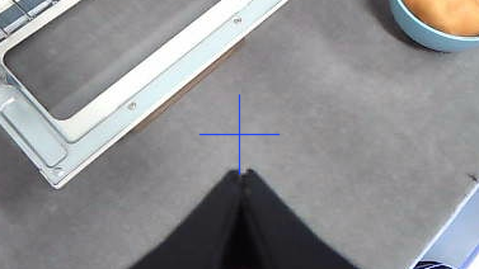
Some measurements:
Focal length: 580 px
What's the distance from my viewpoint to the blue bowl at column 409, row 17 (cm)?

51.8cm

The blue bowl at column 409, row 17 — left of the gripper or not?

No

